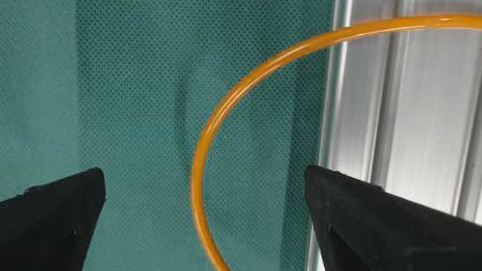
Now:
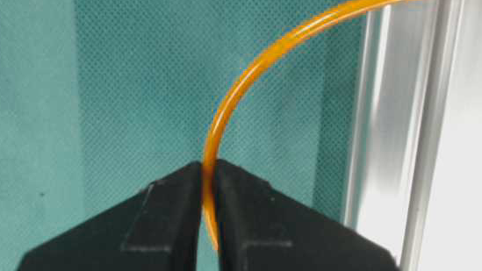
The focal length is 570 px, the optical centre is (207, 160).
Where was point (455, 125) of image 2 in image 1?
[405, 142]
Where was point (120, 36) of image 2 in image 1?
[116, 60]
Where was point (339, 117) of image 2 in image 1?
[307, 134]
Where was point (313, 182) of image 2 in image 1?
[285, 192]
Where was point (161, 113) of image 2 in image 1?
[150, 129]
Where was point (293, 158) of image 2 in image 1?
[267, 170]
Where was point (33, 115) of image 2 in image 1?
[36, 128]
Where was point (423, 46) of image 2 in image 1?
[377, 74]
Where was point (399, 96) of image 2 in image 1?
[357, 116]
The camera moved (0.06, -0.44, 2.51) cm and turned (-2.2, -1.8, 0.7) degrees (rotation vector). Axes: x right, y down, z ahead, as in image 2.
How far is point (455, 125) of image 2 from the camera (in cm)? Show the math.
Match in image 1: (405, 142)
Lens distortion: small
Without the rotation = (405, 142) rotated by (2.2, 1.8, -0.7) degrees = (425, 117)
Disparity in x = 425 − 455 = -30 px
Pixels from centre = 425 − 207 = 218 px
Depth = (focal length × move right − pixels from centre × move ahead) / disparity = (570 × 0.06 − 218 × 2.51) / (-30) = (34.2 − 547.18) / (-30) = -512.98 / (-30) = 17.1 cm
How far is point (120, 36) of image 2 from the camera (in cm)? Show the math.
Match in image 1: (116, 60)
Lens distortion: small
Without the rotation = (116, 60) rotated by (2.2, 1.8, -0.7) degrees = (132, 39)
Disparity in x = 132 − 120 = 12 px
Pixels from centre = 132 − 207 = -75 px
Depth = (focal length × move right − pixels from centre × move ahead) / disparity = (570 × 0.06 − (-75) × 2.51) / 12 = (34.2 − (-188.25)) / 12 = 222.45 / 12 = 18.5 cm
